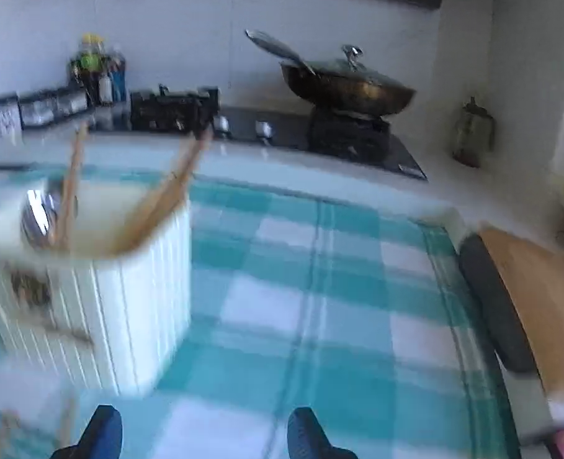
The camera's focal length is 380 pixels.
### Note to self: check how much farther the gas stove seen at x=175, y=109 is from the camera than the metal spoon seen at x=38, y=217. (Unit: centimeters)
58.1

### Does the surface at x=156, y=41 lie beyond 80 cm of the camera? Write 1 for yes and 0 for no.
1

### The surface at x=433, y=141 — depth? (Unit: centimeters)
112.9

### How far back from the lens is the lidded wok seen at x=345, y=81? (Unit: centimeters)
73.4

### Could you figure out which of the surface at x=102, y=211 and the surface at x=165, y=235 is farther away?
surface at x=102, y=211

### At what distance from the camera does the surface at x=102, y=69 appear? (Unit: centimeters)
104.5

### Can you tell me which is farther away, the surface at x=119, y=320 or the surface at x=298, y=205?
surface at x=298, y=205

